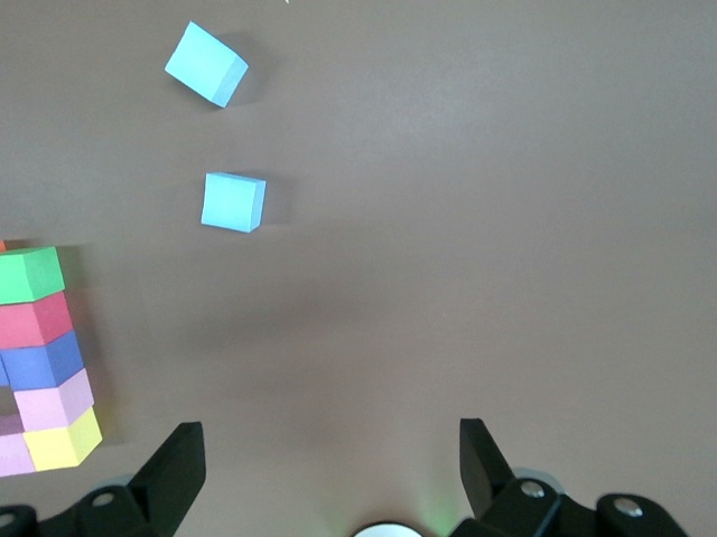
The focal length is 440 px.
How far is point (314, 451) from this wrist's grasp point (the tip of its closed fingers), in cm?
55.4

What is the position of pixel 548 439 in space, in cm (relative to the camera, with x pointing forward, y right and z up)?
(66.8, 29.1, -26.3)

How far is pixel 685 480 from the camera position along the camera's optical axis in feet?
2.257

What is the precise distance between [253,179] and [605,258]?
0.490 metres

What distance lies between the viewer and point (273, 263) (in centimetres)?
59.7

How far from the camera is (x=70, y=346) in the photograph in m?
0.606

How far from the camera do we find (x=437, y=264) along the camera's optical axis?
1.970ft

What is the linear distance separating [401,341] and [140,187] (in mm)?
414

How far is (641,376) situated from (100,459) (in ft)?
2.749

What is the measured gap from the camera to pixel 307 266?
0.599m

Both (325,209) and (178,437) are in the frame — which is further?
(325,209)

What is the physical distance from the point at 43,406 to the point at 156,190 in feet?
1.082

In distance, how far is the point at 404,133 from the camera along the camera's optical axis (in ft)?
1.835

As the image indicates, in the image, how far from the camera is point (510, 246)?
595 mm

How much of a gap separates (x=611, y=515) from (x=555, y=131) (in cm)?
55.9

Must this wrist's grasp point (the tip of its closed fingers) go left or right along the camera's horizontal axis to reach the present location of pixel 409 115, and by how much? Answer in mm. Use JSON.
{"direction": "right", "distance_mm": 73}

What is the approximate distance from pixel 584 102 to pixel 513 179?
12.9cm

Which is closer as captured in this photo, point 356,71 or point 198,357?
point 356,71

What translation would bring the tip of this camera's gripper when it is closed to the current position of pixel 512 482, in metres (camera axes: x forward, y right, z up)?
(-0.056, 0.049, 0.006)

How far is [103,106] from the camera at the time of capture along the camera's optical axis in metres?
0.546

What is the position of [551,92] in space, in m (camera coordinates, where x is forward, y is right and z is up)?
(0.549, 0.243, 0.227)

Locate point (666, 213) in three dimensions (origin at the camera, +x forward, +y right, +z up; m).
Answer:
(0.586, 0.417, 0.078)

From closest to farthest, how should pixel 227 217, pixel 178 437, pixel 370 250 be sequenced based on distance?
pixel 178 437, pixel 227 217, pixel 370 250

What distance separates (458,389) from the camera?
0.646 metres

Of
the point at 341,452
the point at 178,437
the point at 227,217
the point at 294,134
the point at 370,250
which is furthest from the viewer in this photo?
the point at 341,452

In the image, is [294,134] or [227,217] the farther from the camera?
[294,134]

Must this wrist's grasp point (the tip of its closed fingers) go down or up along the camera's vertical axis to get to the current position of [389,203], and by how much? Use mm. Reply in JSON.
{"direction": "up", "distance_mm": 150}
